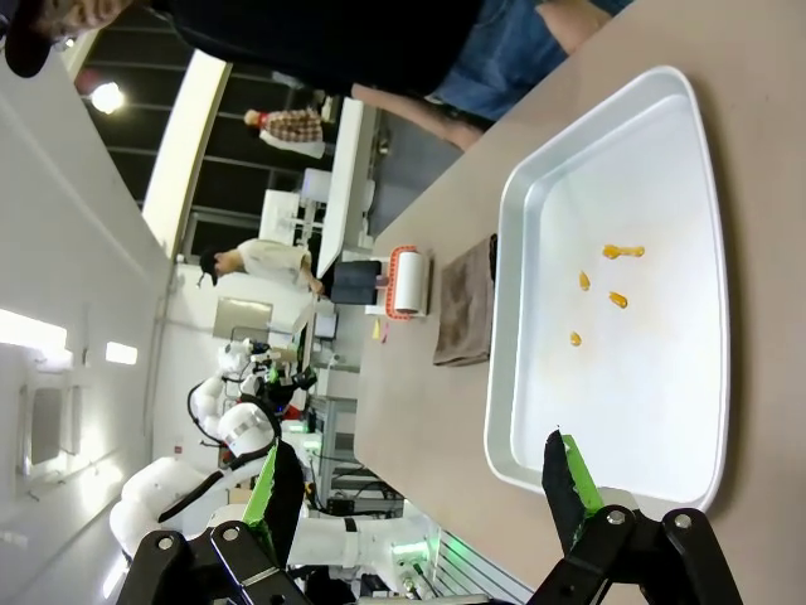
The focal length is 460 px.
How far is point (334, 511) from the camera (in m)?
2.378
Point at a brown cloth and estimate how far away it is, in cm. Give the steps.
Position in the image: (466, 305)
Edge pixels: (461, 364), (468, 251)
Size in the image = sqrt((468 - 461)^2 + (364 - 251)^2) = 113 px
Physical size: about 16.4 cm
Depth = focal length * physical size / size in the image = 460 * 16.4 / 113 = 66.8 cm
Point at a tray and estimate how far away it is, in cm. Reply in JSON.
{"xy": [625, 177], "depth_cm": 37.4}
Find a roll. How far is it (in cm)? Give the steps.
Position in the image: (409, 276)
Edge pixels: (406, 313), (412, 251)
Size in the image = sqrt((412 - 406)^2 + (313 - 251)^2) = 62 px
Physical size: about 11.2 cm
Depth = focal length * physical size / size in the image = 460 * 11.2 / 62 = 83.1 cm
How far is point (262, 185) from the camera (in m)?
6.008
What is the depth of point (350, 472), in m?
2.521
